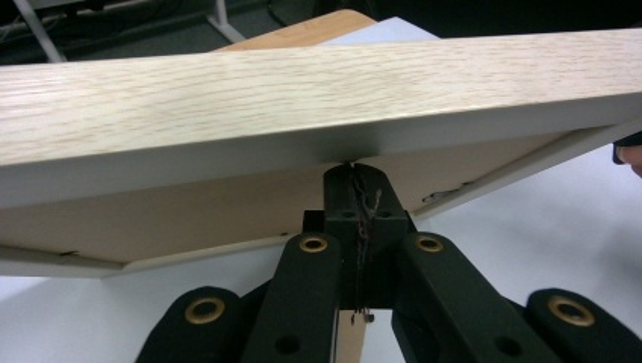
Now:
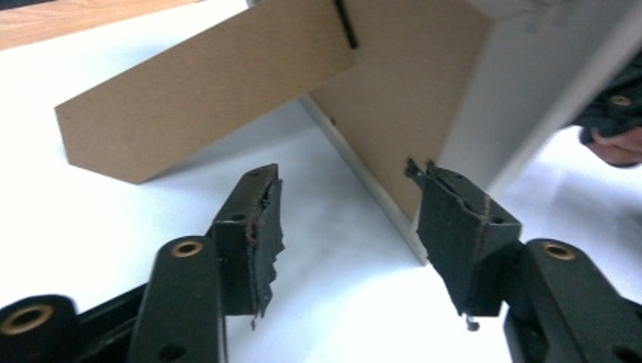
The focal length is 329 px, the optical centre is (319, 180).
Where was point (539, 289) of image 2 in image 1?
on the gripper
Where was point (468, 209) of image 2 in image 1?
on the gripper
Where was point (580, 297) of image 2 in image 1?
on the gripper
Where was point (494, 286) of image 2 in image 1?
on the gripper
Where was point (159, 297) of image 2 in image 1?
on the gripper
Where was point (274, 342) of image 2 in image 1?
out of view
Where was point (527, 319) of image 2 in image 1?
on the gripper
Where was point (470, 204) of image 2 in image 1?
on the gripper
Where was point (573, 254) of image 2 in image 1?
on the gripper
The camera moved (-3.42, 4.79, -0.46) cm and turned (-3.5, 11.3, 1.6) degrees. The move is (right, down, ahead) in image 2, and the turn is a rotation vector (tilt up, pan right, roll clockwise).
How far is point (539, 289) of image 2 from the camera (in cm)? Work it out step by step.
Match in image 1: it moves with the camera, so can't triangulate
Depth ≈ 6.0 cm
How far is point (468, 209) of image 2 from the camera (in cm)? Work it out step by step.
Match in image 1: it moves with the camera, so can't triangulate
Depth ≈ 8.1 cm
